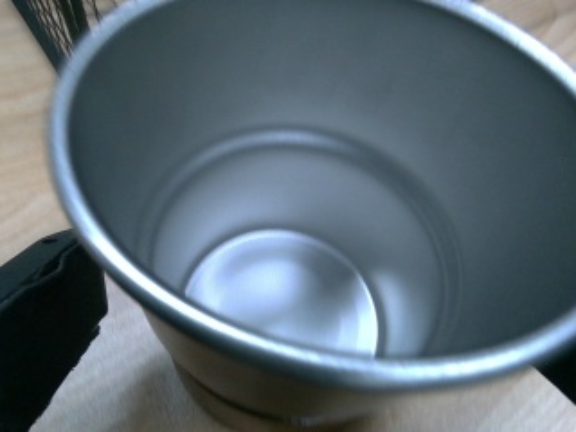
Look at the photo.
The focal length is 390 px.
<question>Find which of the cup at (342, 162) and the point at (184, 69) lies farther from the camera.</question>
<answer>the cup at (342, 162)</answer>
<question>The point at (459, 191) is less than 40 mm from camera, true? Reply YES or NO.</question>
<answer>NO</answer>
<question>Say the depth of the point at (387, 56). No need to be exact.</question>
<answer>87 mm</answer>
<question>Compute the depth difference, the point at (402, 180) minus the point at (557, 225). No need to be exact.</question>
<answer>33 mm</answer>
